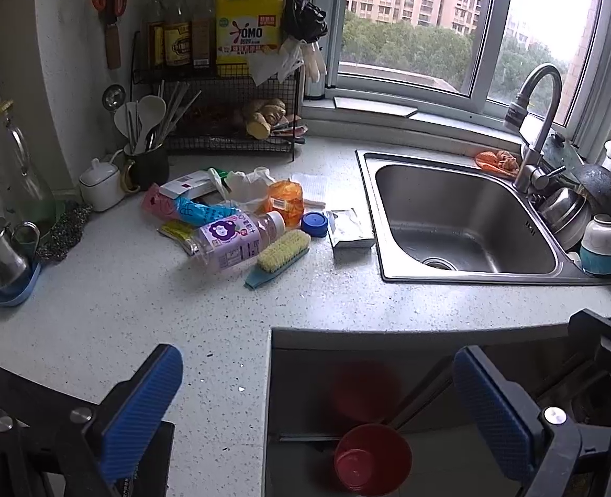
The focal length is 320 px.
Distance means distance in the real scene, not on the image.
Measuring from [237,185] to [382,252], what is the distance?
25.9 cm

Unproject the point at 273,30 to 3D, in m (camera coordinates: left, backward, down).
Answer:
(0.066, -0.522, -0.429)

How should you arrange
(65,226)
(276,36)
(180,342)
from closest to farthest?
(180,342) → (65,226) → (276,36)

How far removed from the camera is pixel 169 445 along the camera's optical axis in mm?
251

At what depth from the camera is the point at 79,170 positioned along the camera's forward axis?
1.612 ft

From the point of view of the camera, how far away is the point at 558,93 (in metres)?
0.474

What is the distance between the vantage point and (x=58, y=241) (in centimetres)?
40.5

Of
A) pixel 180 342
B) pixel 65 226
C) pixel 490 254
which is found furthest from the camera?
pixel 490 254

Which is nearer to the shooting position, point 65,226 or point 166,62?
point 65,226

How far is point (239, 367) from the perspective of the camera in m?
0.328

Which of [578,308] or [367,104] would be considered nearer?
[578,308]

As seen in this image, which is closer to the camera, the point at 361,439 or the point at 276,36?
the point at 276,36

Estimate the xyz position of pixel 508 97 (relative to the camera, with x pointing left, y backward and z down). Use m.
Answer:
(-0.639, -0.780, -0.480)

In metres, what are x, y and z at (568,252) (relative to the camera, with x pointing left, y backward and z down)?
(-0.594, -0.544, 0.008)

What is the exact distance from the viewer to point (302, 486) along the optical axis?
2.526ft

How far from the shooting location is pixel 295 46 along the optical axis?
1.698ft

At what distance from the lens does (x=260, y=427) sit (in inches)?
11.08

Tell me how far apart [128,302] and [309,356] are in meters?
0.259

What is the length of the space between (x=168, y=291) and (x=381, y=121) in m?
0.622

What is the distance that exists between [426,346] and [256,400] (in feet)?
0.753

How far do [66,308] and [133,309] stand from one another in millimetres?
114

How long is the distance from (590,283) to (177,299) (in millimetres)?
727

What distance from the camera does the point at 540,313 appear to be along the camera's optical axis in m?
0.394
